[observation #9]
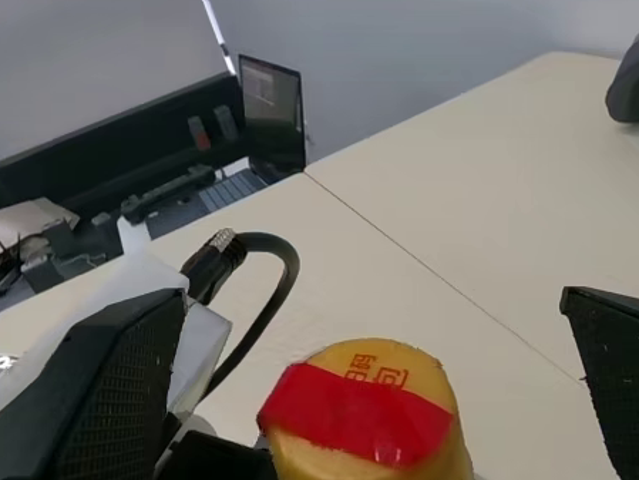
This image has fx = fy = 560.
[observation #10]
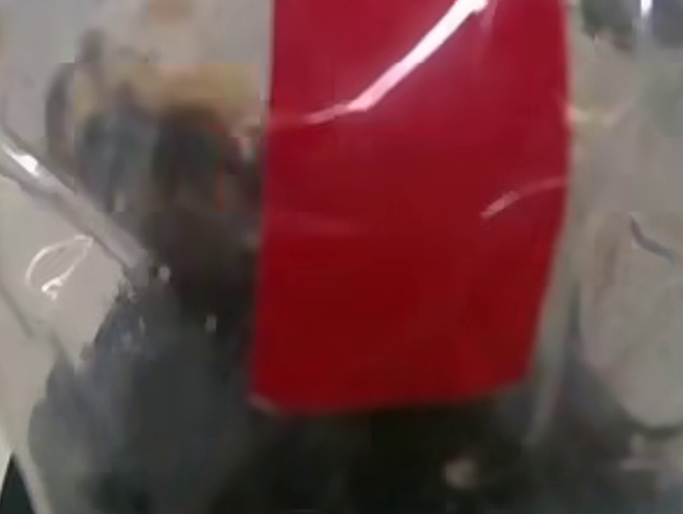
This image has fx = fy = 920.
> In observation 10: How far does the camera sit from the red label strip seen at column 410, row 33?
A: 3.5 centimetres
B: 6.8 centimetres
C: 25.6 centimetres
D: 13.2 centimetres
B
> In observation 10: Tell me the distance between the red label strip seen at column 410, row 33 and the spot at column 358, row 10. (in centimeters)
0.4 centimetres
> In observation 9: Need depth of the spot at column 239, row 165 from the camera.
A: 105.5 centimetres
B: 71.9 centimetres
A
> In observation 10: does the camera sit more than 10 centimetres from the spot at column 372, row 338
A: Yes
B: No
B
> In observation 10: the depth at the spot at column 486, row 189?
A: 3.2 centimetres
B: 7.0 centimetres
B
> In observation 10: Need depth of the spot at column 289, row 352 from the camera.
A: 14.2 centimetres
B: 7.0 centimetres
B
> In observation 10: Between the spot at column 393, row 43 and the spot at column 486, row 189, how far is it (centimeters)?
1.3 centimetres
